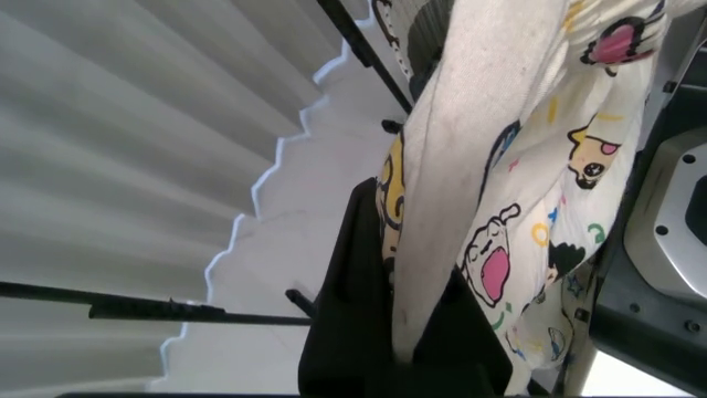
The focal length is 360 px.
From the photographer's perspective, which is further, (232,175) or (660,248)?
(232,175)

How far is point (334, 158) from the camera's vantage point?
1419 mm

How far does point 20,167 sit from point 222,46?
0.671 metres

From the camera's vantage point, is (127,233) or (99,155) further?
(127,233)

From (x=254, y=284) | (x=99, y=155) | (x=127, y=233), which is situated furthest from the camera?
(x=254, y=284)

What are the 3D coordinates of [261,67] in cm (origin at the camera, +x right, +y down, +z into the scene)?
(-33.3, -49.6, 133.1)

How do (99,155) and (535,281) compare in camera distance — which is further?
(99,155)

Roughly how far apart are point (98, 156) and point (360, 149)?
85.5cm

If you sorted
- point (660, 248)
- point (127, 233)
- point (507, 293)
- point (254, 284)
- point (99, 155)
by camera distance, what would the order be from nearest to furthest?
point (507, 293)
point (660, 248)
point (99, 155)
point (127, 233)
point (254, 284)

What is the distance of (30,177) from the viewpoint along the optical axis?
0.976 m

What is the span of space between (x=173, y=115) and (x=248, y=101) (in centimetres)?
27.2

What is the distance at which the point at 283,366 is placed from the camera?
1.230 m

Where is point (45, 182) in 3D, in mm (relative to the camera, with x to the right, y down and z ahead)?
(-864, -53, 1006)

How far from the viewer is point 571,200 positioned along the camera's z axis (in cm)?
18.1

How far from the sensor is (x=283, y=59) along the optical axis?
134.5 centimetres

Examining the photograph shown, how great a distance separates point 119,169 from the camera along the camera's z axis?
1.136m

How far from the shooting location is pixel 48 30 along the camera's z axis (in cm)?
88.0

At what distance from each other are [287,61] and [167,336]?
1.236 meters

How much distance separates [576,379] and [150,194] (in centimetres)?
131.1

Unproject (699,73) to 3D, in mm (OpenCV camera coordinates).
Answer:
(290, -107, 296)

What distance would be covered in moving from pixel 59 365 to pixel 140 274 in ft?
1.229

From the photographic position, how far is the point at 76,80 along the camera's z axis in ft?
3.155

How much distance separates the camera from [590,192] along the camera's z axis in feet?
0.605
